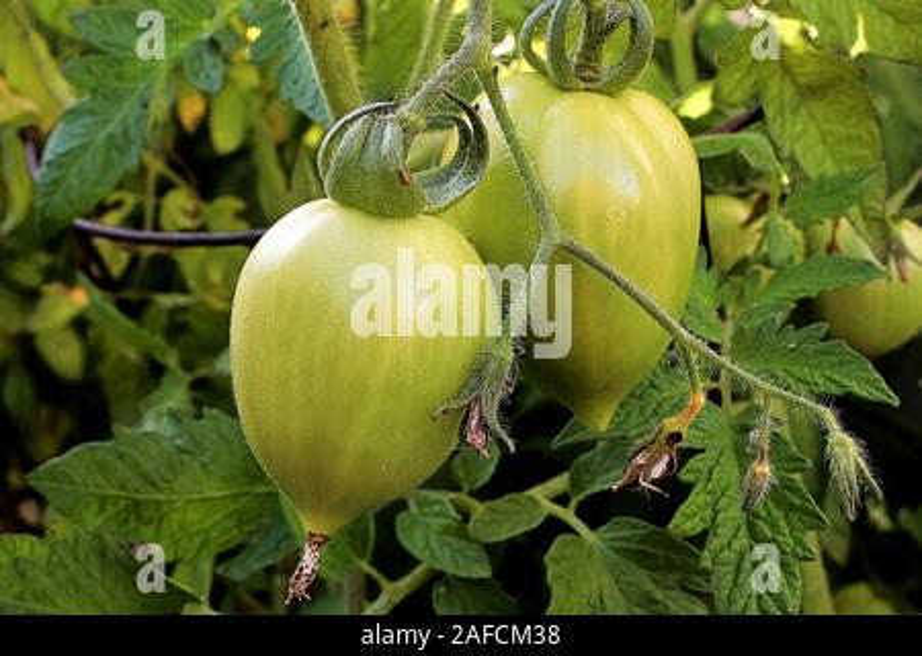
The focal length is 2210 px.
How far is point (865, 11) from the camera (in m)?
0.524
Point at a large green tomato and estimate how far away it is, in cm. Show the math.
Position in the image: (607, 214)
Edge pixels: (578, 95), (607, 423)
Span in the image = √((607 - 578)² + (423 - 95)²) = 329 px
Actual span ≈ 6.9 cm
Distance from the camera = focal length × actual span / span in the image = 2210 × 6.9 / 329 = 46.3 cm
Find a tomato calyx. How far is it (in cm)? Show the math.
Position in the image: (386, 156)
Edge pixels: (320, 167), (488, 156)
Span in the image = √((488 - 320)² + (167 - 156)²) = 168 px
Actual span ≈ 3.4 cm
Distance from the camera = focal length × actual span / span in the image = 2210 × 3.4 / 168 = 44.7 cm
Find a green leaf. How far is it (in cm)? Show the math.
Position in the image: (164, 486)
Edge pixels: (31, 482), (277, 493)
Span in the image = √((277 - 31)² + (493 - 482)²) = 246 px
Actual span ≈ 6.7 cm
Distance from the camera = focal length × actual span / span in the image = 2210 × 6.7 / 246 = 60.2 cm
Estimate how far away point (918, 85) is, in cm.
74.8
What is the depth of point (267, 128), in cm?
80.2
